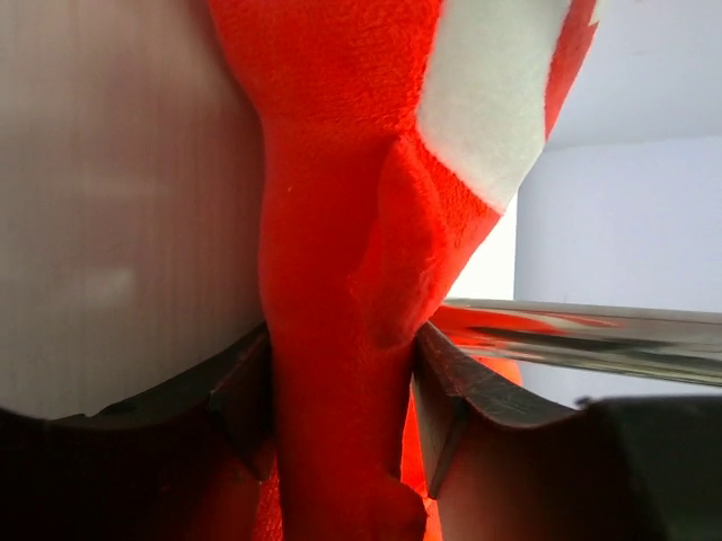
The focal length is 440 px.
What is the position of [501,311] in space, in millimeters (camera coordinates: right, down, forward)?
(54, 14, 173)

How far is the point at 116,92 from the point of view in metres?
0.097

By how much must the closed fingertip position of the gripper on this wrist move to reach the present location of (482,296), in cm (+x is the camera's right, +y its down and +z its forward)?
(15.6, 0.9, 41.2)

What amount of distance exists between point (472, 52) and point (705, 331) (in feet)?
0.381

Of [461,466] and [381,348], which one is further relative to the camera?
[381,348]

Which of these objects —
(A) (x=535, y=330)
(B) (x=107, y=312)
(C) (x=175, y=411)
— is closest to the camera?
(C) (x=175, y=411)

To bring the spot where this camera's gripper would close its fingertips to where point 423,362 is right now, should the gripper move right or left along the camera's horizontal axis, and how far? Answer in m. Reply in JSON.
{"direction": "right", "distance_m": 0.021}

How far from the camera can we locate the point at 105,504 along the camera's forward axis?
2.12 inches

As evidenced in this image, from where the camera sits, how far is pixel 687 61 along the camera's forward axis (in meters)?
0.430

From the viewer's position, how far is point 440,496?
0.310 ft

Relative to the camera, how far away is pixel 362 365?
11.1 centimetres

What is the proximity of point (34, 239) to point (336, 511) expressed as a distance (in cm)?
9.2

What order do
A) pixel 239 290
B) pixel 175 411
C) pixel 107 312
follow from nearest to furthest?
pixel 175 411
pixel 107 312
pixel 239 290

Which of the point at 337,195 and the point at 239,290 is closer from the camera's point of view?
the point at 337,195

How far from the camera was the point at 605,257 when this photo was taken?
0.689 metres

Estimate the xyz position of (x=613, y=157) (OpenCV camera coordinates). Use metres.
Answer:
(0.389, -0.187, 0.684)

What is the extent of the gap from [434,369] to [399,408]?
2.5 centimetres

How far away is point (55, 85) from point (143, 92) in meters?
0.019

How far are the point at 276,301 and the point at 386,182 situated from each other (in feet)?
0.130

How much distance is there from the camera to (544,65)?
0.363ft

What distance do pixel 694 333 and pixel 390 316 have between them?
10.6 centimetres

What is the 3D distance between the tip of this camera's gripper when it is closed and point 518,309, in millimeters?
69

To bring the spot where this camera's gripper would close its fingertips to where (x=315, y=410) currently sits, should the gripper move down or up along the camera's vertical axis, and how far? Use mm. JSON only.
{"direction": "down", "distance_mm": 18}

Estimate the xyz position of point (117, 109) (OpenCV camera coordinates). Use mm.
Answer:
(-55, -37, 98)

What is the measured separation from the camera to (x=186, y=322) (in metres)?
0.115

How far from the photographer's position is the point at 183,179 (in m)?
0.112

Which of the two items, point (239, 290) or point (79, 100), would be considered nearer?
point (79, 100)
